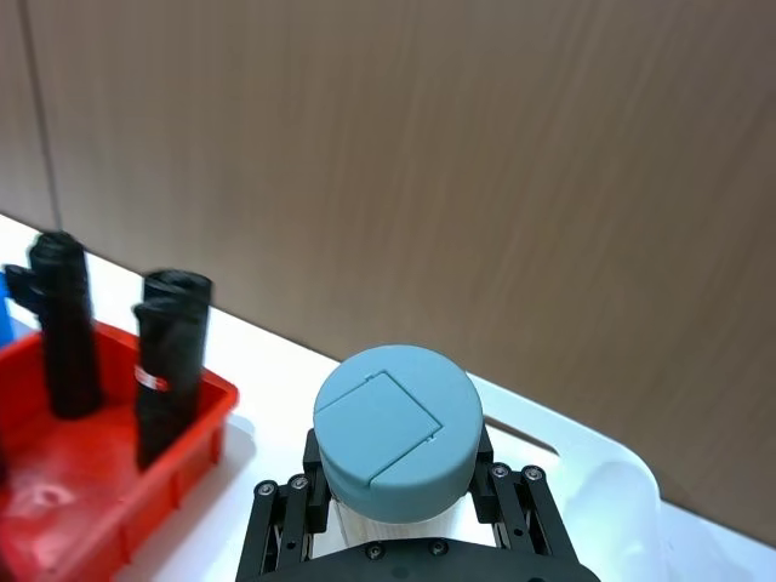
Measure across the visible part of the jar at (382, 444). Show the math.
Real span ~ 4.2 cm
Endpoints: (320, 450), (479, 435)
Apparent span = sqrt((479 - 320)**2 + (450 - 435)**2) = 160 px
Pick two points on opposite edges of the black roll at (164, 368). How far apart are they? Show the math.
Real span ~ 4.2 cm
Endpoints: (139, 366), (200, 373)
Apparent span = sqrt((200 - 139)**2 + (373 - 366)**2) = 61 px
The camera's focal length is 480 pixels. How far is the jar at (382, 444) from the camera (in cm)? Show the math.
Distance from the camera = focal length * real span / apparent span = 480 * 4.2 / 160 = 12.6 cm
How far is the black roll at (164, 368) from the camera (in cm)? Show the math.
Distance from the camera = focal length * real span / apparent span = 480 * 4.2 / 61 = 33.0 cm
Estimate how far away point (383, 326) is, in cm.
51.0
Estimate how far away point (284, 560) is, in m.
0.12
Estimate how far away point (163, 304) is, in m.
0.32
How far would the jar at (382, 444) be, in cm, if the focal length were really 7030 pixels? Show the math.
Distance from the camera = focal length * real span / apparent span = 7030 * 4.2 / 160 = 184.5 cm
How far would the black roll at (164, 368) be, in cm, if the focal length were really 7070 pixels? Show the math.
Distance from the camera = focal length * real span / apparent span = 7070 * 4.2 / 61 = 486.8 cm
